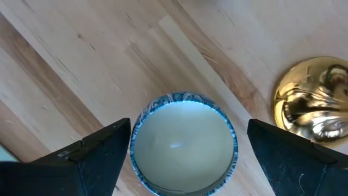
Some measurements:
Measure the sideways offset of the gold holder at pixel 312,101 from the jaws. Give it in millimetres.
81 mm right.
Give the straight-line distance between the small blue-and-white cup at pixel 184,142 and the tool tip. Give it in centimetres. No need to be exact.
Roughly 1 cm.
